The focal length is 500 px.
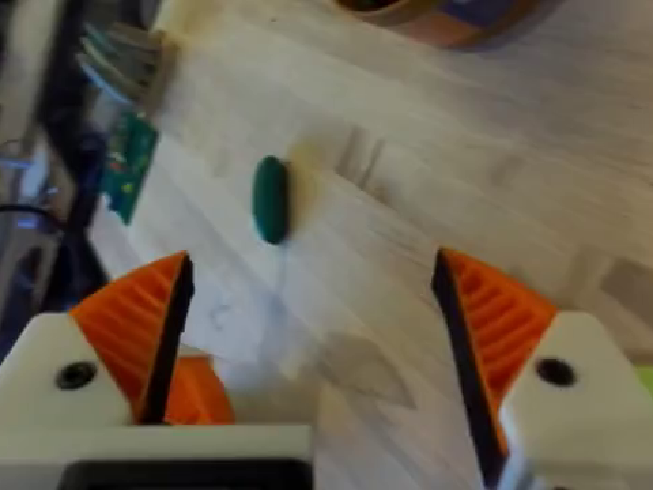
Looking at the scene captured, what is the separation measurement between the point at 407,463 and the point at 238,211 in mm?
323

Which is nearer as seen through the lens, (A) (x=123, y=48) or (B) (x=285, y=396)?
(B) (x=285, y=396)

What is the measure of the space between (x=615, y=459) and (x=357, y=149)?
37.6cm

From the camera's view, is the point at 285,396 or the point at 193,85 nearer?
the point at 285,396

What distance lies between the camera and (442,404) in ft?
1.184

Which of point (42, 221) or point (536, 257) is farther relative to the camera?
point (42, 221)

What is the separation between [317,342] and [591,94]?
28.8 centimetres

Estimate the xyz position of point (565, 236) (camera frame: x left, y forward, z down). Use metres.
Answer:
(-0.146, 0.310, -0.005)

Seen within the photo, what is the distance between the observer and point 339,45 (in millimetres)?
473

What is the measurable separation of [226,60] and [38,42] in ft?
5.337

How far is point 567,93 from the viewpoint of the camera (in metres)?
0.314

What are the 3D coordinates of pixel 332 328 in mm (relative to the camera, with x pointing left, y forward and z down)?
(-5, 444, 74)

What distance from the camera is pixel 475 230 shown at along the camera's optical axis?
1.159 feet

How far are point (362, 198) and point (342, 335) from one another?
12.1cm

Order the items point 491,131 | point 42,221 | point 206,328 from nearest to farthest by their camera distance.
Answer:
point 491,131, point 206,328, point 42,221

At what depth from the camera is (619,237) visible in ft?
0.950

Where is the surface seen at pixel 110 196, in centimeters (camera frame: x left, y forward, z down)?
(37.2, 84.2, -8.3)

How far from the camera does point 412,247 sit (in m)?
0.391

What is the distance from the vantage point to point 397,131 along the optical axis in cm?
41.1

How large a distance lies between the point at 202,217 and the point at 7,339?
1.291 meters

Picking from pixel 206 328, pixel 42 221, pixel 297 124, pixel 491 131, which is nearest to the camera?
pixel 491 131

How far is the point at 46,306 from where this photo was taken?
1367mm

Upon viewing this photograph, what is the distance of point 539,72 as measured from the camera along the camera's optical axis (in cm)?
32.9
